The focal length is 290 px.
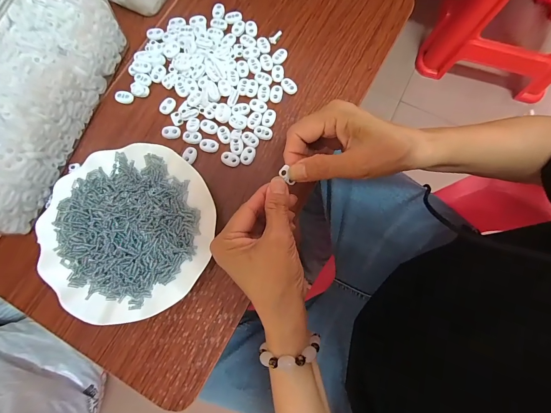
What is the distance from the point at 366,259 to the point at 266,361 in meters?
0.257

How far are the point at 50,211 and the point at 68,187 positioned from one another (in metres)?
0.031

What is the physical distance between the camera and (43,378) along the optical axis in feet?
1.923

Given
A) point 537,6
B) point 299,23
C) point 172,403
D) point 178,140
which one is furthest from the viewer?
point 537,6

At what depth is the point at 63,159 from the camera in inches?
13.54

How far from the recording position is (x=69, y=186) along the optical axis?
12.90 inches

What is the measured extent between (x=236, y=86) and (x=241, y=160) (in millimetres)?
98

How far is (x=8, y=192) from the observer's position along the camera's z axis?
29.4cm

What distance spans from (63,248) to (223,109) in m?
0.232

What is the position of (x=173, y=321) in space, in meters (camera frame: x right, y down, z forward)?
(-0.109, 0.124, 0.315)

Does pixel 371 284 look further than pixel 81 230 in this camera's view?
Yes

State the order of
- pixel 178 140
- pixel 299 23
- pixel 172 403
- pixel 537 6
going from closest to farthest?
pixel 172 403 → pixel 178 140 → pixel 299 23 → pixel 537 6

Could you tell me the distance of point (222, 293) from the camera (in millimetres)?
321

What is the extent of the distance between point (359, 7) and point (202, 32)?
21.0cm

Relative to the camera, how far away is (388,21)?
0.387 metres

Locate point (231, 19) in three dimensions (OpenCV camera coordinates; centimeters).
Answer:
(-5.8, -24.6, 38.6)

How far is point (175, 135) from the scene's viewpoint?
35.4 cm

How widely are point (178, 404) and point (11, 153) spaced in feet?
0.996

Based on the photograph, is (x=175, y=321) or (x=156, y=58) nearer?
(x=175, y=321)

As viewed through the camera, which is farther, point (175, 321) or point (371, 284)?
point (371, 284)

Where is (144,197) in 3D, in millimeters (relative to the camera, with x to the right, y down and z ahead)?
(-144, -10, 324)

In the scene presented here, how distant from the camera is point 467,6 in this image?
0.805 metres

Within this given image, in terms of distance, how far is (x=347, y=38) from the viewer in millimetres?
381
